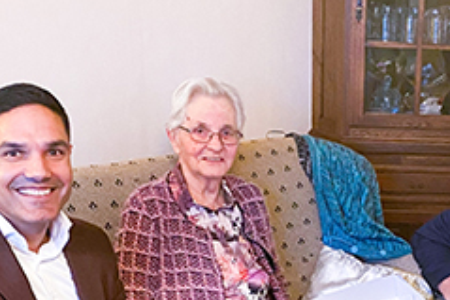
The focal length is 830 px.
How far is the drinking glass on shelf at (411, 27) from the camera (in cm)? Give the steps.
Edge pixels: (412, 7), (410, 43)
Real size ≈ 12.5 cm
Apparent size = √((412 − 410)² + (43 − 7)²) = 36 px
Distance = focal length × real size ÷ apparent size = 830 × 12.5 ÷ 36 = 288.2 cm
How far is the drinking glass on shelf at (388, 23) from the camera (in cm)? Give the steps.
Edge pixels: (390, 5), (388, 41)
Real size ≈ 12.2 cm
Apparent size = √((390 − 388)² + (41 − 5)²) = 36 px
Distance = focal length × real size ÷ apparent size = 830 × 12.2 ÷ 36 = 281.3 cm
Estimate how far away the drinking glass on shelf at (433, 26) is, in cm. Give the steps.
Edge pixels: (434, 8), (434, 43)
Real size ≈ 12.3 cm
Apparent size = 43 − 8 = 35 px
Distance = focal length × real size ÷ apparent size = 830 × 12.3 ÷ 35 = 291.7 cm
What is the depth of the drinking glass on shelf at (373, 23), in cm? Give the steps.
Edge pixels: (374, 2), (374, 39)
Real size ≈ 12.5 cm
Apparent size = 39 − 2 = 37 px
Distance = focal length × real size ÷ apparent size = 830 × 12.5 ÷ 37 = 280.4 cm
